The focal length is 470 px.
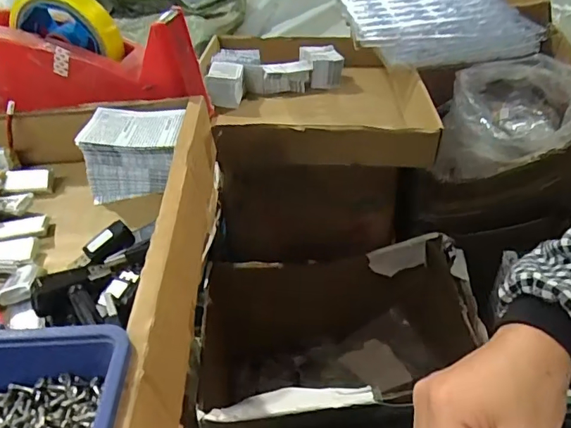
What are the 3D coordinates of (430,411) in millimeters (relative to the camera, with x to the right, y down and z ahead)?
(74, 101, 247)

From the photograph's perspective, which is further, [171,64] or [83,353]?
[171,64]

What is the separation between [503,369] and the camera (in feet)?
0.84

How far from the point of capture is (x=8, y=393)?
0.21 meters

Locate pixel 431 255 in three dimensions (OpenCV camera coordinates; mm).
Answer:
(264, 75, 862)

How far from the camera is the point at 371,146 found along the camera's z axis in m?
0.62

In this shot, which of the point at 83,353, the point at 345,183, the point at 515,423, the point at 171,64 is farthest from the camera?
the point at 345,183

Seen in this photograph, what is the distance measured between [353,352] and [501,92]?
21.04 inches

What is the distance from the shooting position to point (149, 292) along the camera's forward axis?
0.23 meters

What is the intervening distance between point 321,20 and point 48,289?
1094 millimetres

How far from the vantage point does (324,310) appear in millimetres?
877

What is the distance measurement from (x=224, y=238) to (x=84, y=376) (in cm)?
67.8

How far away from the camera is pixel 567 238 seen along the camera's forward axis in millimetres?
301

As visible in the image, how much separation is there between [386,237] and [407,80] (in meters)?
0.28

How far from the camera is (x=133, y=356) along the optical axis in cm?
20.0

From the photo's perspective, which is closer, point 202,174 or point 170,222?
point 170,222

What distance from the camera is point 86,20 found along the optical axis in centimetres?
38.8

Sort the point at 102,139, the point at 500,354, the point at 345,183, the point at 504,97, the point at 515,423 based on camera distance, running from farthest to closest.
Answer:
the point at 504,97 → the point at 345,183 → the point at 102,139 → the point at 500,354 → the point at 515,423

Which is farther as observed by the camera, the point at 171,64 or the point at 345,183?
the point at 345,183

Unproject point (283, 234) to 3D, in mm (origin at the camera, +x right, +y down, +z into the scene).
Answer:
(-4, 36, 869)

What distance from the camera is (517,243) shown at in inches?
40.79

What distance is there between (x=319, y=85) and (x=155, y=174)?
55.6cm
